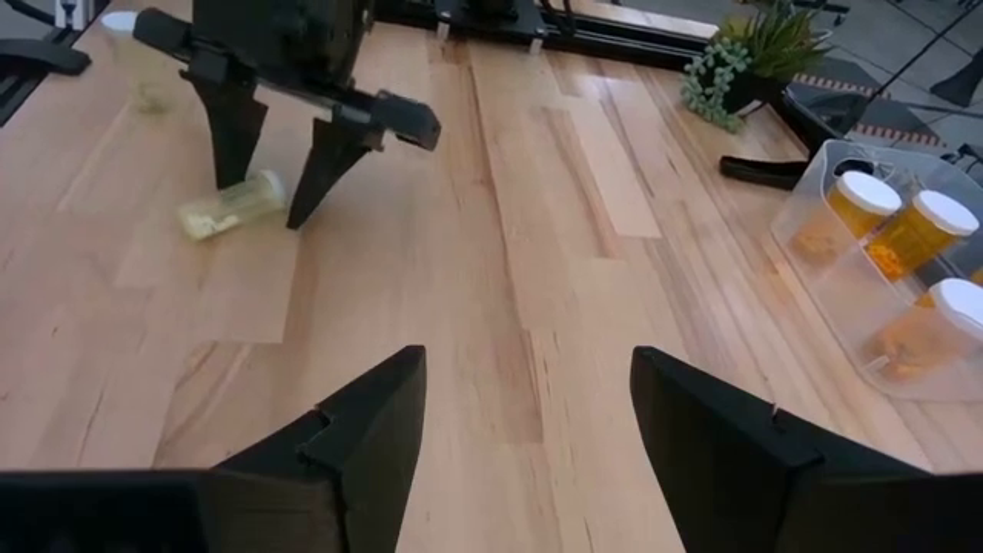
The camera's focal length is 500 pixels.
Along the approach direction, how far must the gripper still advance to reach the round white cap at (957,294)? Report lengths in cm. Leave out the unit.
19.2
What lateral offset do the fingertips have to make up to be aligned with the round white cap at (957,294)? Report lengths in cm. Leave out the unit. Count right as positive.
+28.3
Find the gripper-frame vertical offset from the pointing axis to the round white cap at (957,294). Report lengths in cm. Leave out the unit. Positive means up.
-6.2
